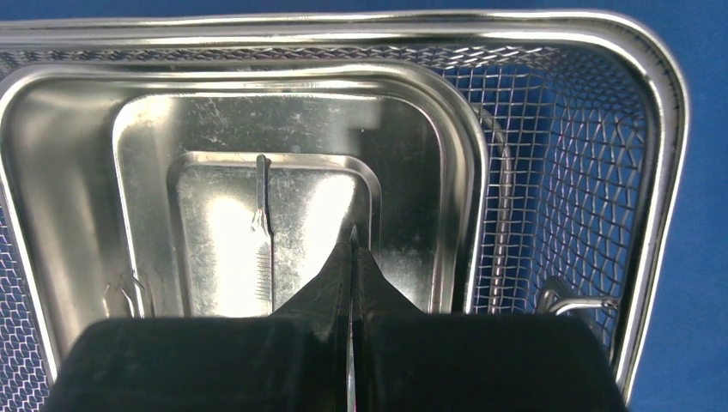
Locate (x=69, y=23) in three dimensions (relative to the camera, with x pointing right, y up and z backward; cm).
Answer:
(-6.8, 4.4, -8.6)

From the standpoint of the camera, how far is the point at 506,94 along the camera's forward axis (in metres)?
0.136

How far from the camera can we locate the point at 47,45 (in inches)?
3.49

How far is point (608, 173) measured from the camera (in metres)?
0.100

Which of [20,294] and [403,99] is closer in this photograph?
[403,99]

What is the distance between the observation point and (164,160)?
158 mm

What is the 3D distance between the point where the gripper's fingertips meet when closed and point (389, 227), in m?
0.020

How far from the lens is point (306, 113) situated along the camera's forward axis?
14.4cm

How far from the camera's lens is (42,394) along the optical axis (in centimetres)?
21.3

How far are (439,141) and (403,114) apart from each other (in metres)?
0.018

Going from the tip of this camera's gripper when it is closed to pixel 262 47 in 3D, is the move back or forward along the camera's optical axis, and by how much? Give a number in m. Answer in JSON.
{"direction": "back", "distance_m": 0.064}

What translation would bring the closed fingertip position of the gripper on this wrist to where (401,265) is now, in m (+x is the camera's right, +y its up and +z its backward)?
(0.021, -0.006, -0.010)

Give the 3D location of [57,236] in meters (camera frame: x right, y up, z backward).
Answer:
(-0.115, -0.010, -0.140)

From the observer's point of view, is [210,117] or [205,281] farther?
[205,281]

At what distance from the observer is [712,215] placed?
5.55 inches

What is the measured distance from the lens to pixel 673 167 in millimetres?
76

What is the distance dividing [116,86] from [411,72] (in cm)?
11.2

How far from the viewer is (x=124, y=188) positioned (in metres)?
0.163

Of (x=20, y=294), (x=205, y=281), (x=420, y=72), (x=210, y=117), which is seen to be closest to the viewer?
(x=420, y=72)

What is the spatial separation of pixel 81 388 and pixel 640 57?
0.099 meters

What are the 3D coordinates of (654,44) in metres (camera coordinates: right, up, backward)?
(0.057, 0.032, -0.071)

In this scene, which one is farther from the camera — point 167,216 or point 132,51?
point 167,216

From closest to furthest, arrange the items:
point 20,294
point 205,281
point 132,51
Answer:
point 132,51 < point 205,281 < point 20,294

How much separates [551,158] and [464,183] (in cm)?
3.2

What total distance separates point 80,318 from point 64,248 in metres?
0.031

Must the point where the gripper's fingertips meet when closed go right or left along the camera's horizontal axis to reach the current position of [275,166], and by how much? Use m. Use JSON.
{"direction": "left", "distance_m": 0.032}

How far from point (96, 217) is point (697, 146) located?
23.7 cm
